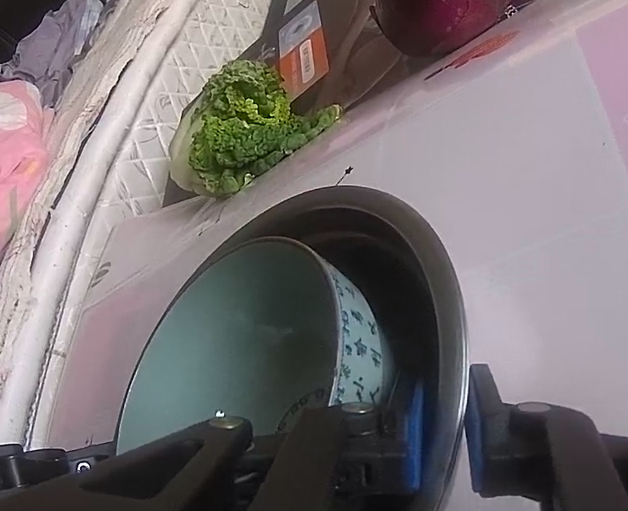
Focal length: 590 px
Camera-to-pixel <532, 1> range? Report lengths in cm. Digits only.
35.1
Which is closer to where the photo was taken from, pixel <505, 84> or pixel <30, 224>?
pixel <505, 84>
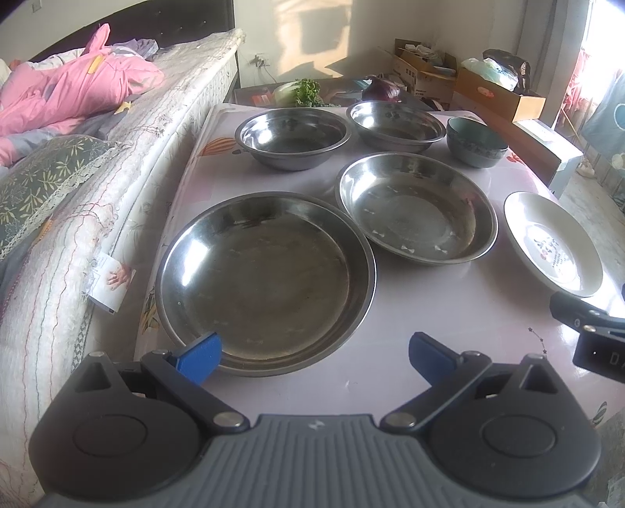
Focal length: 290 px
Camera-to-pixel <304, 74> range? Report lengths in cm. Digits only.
165.8
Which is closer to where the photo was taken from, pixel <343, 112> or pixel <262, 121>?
pixel <262, 121>
